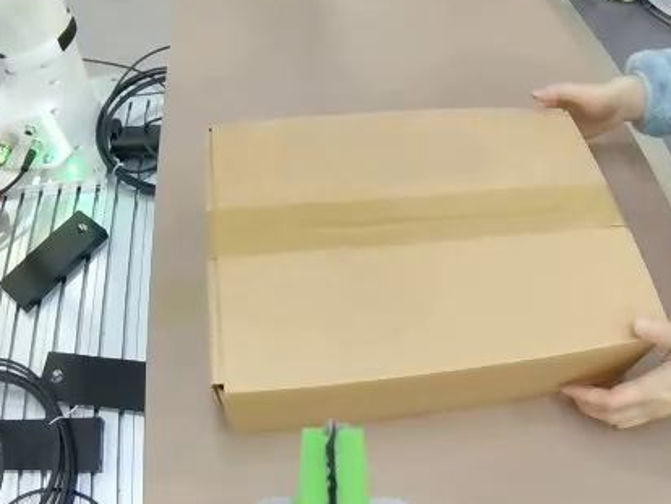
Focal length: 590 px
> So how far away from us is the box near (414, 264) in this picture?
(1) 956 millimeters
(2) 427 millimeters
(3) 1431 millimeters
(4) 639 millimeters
2
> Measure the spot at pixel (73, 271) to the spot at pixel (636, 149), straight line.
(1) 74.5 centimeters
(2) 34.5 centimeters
1
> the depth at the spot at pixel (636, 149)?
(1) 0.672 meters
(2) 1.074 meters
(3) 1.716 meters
1
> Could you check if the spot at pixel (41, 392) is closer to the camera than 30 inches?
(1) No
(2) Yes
2
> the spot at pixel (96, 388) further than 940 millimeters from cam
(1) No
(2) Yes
1
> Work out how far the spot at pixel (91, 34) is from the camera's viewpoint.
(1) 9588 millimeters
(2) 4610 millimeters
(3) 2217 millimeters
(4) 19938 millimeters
3
